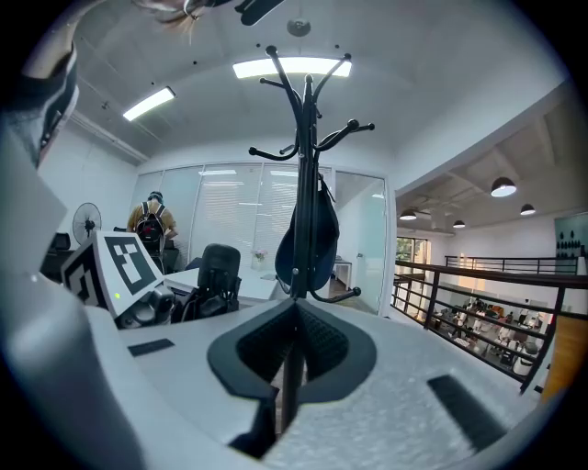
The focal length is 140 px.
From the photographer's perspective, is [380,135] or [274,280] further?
[380,135]

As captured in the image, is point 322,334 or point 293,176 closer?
point 322,334

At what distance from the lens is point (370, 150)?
2.089 metres

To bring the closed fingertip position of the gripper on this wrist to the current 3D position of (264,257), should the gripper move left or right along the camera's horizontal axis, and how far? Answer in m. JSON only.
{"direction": "left", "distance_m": 0.444}

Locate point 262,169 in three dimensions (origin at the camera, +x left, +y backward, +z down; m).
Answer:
(0.542, -2.031, -0.979)

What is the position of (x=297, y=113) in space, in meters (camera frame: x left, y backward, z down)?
(-0.001, -0.275, -0.287)

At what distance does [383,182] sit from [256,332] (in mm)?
2699

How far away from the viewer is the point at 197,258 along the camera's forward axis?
6.042 ft

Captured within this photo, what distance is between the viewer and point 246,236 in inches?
75.55

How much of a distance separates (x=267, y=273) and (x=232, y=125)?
8.941ft

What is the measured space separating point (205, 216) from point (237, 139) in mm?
1453

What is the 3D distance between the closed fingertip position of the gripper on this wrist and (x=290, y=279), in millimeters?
201

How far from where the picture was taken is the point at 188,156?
2072 mm

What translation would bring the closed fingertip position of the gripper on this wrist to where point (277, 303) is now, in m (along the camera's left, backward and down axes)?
(0.008, 0.011, 0.001)

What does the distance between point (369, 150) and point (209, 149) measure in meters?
2.922

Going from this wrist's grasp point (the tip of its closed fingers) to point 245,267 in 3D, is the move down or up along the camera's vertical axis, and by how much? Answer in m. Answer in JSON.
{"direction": "down", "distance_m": 0.458}

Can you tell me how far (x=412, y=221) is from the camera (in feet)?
11.466

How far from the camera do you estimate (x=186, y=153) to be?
2.079 meters

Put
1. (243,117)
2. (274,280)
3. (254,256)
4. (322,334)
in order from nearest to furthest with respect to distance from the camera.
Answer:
(322,334), (274,280), (254,256), (243,117)

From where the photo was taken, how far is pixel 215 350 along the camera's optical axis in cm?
4.3

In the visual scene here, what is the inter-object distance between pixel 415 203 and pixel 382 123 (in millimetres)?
2251

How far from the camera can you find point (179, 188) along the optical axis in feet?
6.618

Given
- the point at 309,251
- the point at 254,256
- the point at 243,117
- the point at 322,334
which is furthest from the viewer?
the point at 243,117

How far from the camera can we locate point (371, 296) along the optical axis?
7.065ft

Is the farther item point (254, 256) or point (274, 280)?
point (254, 256)

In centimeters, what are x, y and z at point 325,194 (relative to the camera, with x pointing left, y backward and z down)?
(-7.2, -33.7, -9.4)

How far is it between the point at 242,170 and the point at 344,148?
1.740 metres
